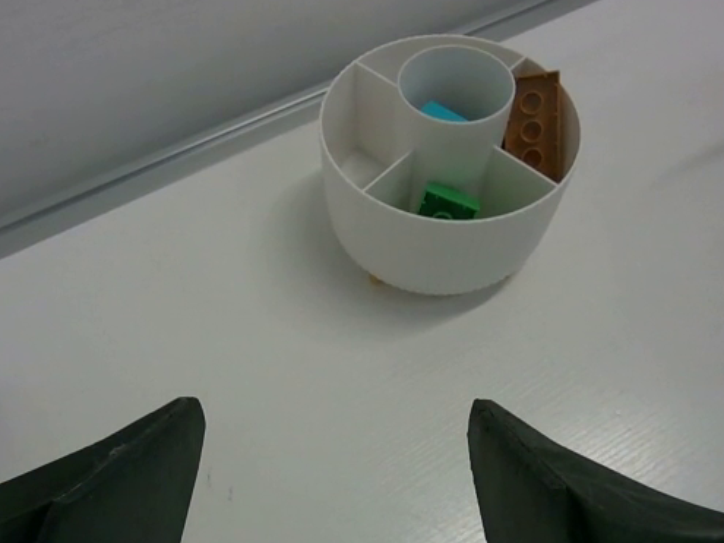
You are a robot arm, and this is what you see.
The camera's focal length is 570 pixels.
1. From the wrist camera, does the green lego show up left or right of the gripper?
Right
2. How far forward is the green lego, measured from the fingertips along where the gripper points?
17.4 centimetres
